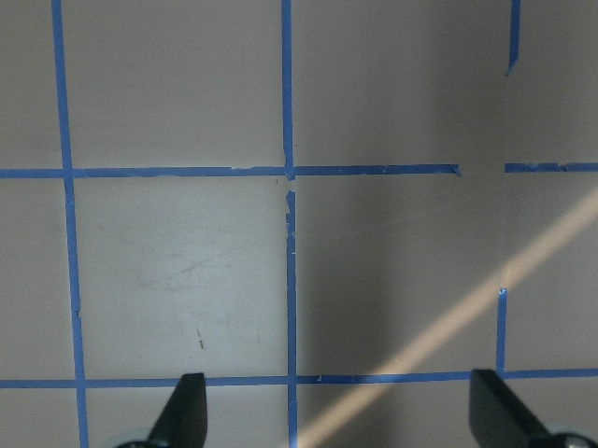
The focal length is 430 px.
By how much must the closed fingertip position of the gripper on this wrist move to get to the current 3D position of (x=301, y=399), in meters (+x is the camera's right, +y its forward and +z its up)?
(-0.013, 0.340, -0.144)

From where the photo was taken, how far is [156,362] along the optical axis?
49.3 cm

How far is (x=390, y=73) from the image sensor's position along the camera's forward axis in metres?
0.464

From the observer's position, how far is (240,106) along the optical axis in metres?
0.464

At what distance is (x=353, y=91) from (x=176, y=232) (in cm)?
24.7

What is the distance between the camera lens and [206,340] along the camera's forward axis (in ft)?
1.611

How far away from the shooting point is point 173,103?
1.517 feet

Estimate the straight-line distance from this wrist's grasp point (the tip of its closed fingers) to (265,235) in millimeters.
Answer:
327

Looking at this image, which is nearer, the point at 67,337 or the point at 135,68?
the point at 135,68

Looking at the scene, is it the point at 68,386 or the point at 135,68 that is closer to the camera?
the point at 135,68

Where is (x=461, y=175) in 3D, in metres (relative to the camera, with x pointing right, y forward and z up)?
(0.175, 0.476, 0.055)

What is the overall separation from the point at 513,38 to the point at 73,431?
0.659 meters

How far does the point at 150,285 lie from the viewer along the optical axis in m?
0.483

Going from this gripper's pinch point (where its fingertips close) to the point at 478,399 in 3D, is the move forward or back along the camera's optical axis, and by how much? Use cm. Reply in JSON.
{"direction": "back", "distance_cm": 2.3}

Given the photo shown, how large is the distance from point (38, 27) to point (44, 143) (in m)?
0.120

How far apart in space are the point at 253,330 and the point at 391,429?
200 millimetres

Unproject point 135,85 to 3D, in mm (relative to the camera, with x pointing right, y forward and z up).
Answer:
(-177, 460, 149)

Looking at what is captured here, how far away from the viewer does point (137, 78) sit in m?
0.459

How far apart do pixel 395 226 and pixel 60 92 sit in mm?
388

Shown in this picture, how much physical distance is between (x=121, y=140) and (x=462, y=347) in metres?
0.446

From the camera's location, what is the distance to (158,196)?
473mm

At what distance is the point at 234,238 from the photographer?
1.573ft

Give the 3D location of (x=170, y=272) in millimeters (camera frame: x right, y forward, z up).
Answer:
(-146, 482, -52)

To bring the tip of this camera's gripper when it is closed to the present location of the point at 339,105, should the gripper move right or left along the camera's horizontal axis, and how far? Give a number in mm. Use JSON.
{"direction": "right", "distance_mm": 29}

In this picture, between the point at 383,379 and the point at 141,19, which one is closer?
the point at 141,19
